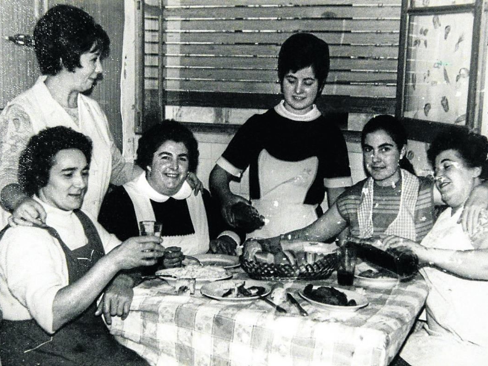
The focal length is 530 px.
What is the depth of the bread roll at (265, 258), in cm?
158.6
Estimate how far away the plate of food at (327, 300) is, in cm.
136.7
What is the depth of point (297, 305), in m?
1.34
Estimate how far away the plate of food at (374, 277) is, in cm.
157.5
